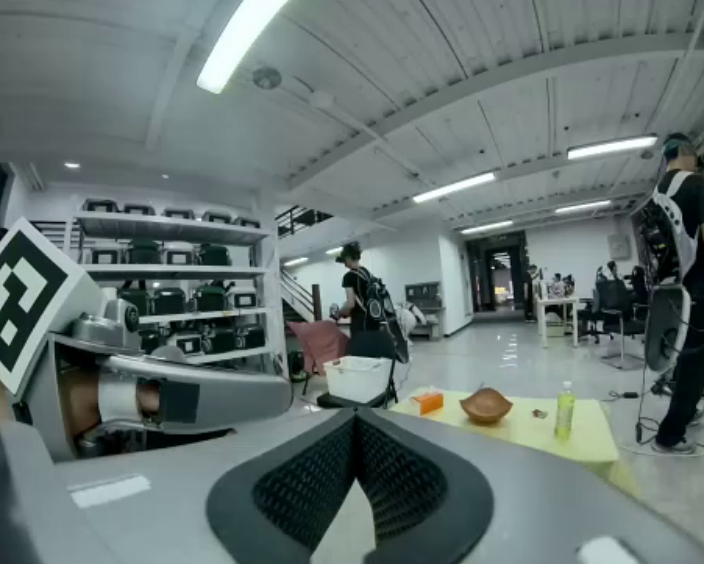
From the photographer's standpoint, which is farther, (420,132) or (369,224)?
(369,224)

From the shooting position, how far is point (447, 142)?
2618 millimetres

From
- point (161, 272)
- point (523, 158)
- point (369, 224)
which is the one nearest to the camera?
point (161, 272)

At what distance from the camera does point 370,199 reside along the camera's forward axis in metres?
4.306

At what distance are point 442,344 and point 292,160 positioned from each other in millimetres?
4069

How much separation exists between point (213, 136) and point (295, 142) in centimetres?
93.8

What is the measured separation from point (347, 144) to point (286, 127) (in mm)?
706

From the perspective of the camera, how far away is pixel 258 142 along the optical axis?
2.441 meters

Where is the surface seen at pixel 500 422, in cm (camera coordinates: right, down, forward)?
(63.3, 59.8, 81.1)

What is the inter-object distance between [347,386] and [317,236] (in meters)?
5.046

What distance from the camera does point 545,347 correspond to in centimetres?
295.0

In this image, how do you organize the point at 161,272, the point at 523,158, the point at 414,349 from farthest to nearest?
1. the point at 414,349
2. the point at 523,158
3. the point at 161,272

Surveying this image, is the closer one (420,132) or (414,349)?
(420,132)

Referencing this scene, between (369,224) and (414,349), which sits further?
(369,224)

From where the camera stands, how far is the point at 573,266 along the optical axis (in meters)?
4.438

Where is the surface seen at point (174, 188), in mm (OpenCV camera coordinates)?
(-2326, -1241, 2584)

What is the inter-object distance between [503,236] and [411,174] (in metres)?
3.743

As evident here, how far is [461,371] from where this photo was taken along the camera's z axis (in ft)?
8.981

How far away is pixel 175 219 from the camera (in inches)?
70.70

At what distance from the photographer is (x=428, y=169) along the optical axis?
10.648 feet

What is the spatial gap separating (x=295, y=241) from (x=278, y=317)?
3932 mm

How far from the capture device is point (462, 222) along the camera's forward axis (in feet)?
17.771

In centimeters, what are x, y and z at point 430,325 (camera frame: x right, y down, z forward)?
(171.1, 95.6, 496.8)
